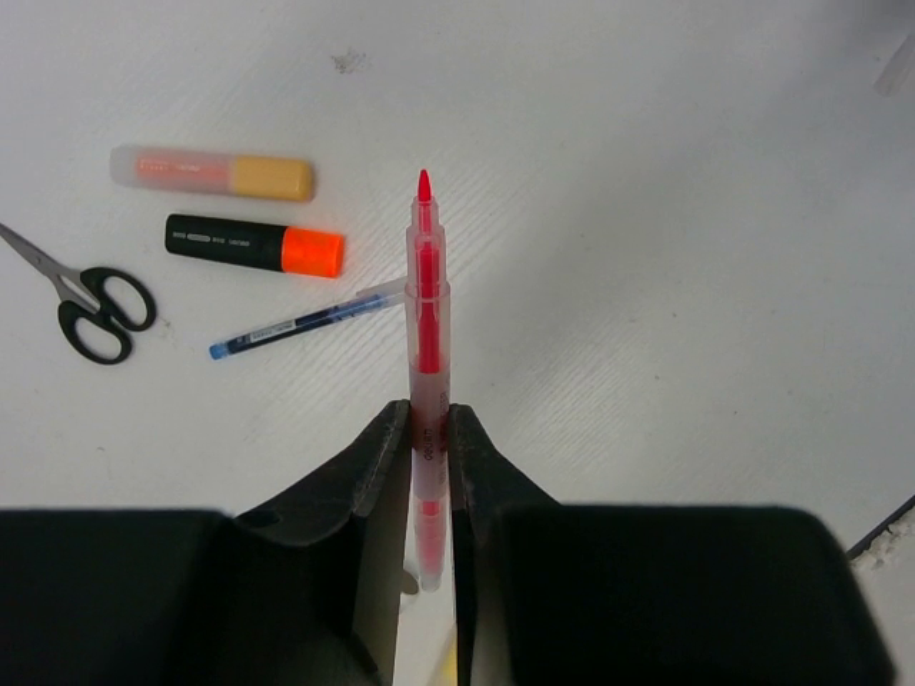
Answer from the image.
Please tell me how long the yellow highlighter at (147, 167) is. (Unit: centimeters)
12.3 centimeters
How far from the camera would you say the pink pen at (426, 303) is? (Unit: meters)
0.120 meters
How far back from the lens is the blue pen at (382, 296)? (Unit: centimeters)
34.1 centimeters
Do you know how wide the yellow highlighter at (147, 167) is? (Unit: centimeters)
2.2 centimeters
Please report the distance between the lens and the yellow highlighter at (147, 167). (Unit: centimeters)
32.4 centimeters
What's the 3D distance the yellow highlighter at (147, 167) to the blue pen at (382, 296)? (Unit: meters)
0.156 meters
